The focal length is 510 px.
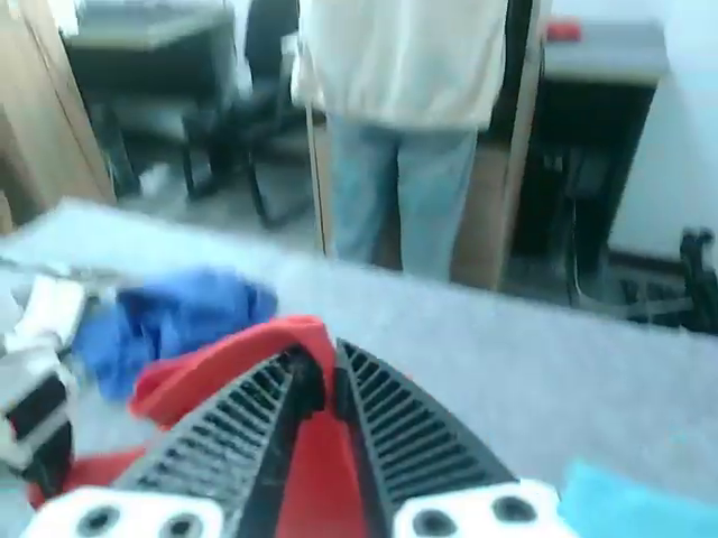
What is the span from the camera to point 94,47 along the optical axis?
6.620 feet

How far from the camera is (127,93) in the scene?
2.142 meters

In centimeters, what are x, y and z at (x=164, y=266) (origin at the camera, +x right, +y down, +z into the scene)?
(-23.5, 0.4, 63.8)

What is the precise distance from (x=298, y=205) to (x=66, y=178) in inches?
34.95

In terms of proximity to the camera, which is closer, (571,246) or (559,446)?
(559,446)

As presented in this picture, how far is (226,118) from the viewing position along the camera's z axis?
6.732 feet

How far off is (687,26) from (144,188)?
2.029m

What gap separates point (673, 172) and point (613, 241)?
11.06 inches

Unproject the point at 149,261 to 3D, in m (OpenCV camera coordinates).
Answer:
(-0.257, -0.001, 0.646)

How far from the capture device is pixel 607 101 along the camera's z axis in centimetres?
137.2

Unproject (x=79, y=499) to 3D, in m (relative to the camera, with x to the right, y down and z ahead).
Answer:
(-0.039, 0.034, 0.074)

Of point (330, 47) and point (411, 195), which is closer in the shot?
point (330, 47)

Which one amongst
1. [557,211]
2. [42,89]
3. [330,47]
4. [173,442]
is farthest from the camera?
[42,89]

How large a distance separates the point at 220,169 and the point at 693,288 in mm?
1810

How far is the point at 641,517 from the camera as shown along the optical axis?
35.9 centimetres

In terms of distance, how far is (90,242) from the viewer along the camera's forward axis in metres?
0.689

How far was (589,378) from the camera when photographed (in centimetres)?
46.4

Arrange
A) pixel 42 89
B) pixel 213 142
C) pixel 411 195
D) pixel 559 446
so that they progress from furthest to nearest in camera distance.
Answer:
pixel 213 142 → pixel 42 89 → pixel 411 195 → pixel 559 446

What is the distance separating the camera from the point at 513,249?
1.732 meters

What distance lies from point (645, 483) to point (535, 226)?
1.366m

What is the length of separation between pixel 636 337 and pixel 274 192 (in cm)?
178.6

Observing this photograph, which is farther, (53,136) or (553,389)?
(53,136)

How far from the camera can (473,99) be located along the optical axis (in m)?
0.910
